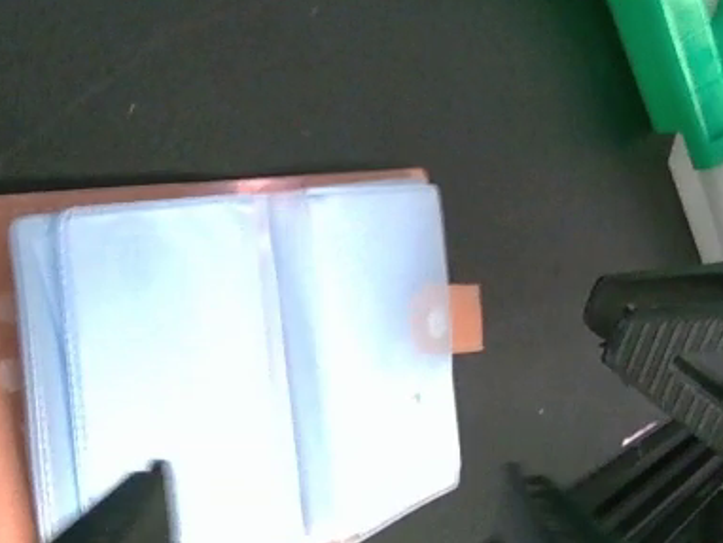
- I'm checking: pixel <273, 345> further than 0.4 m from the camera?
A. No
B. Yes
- A
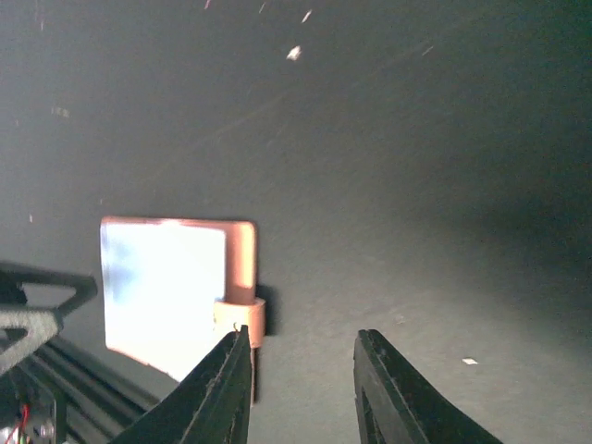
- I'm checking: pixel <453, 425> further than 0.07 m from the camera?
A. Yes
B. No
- B
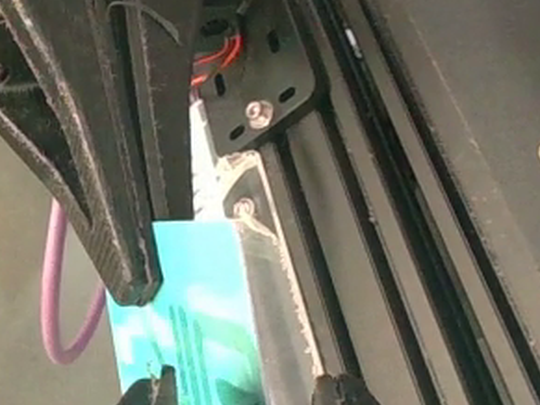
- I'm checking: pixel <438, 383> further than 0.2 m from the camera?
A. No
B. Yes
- B
